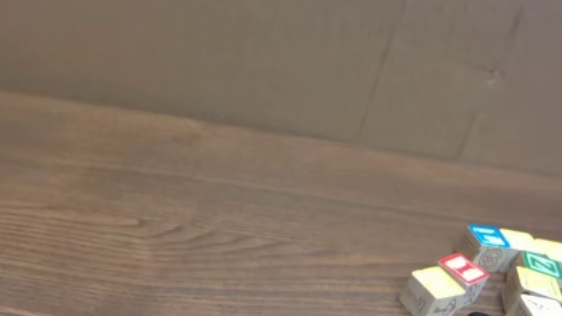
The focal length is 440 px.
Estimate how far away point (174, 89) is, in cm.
61.0
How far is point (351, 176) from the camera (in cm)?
52.9
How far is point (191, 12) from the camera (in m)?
0.556
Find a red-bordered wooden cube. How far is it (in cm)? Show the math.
Pixel: (468, 273)
Edges: (456, 254), (478, 294)
Size in pixels = sqrt((478 - 456)^2 + (294 - 254)^2) = 46 px
True size ≈ 3.5 cm
Distance = focal length * true size / size in pixels = 440 * 3.5 / 46 = 33.5 cm
